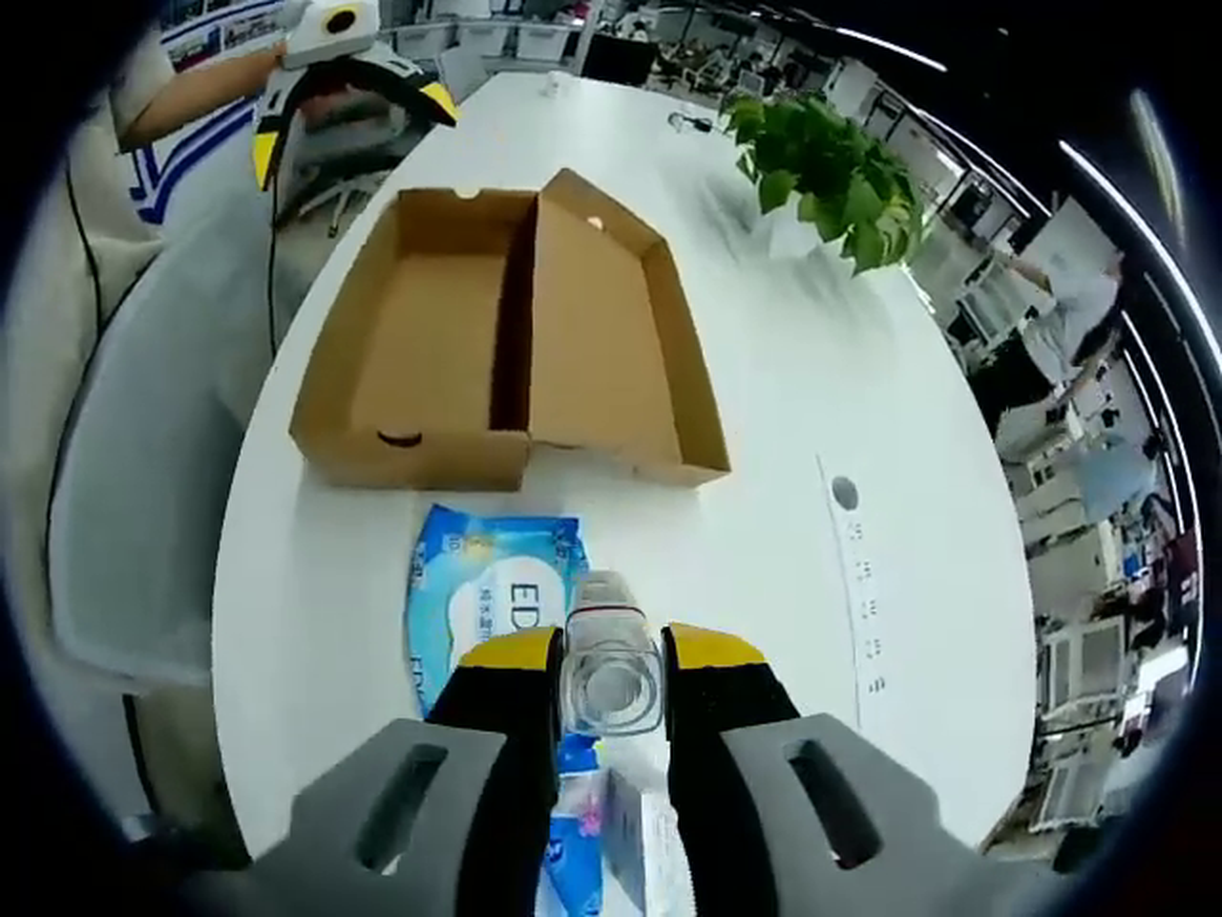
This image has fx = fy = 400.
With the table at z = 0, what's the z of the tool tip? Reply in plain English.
The fingertips are 6.2 in off the table.
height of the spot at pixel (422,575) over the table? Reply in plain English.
The spot at pixel (422,575) is 1.5 in above the table.
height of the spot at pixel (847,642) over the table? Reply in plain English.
Measured up from the table, the spot at pixel (847,642) is at 0.0 in.
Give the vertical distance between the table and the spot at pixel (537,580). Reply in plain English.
Measured up from the table, the spot at pixel (537,580) is at 1.5 in.
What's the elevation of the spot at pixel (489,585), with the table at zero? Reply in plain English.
The spot at pixel (489,585) is 1.6 in above the table.
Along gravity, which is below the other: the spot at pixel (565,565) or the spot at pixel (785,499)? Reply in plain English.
Of the spot at pixel (565,565) and the spot at pixel (785,499), the spot at pixel (785,499) is lower.
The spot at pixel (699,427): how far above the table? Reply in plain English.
The spot at pixel (699,427) is 1.3 in above the table.
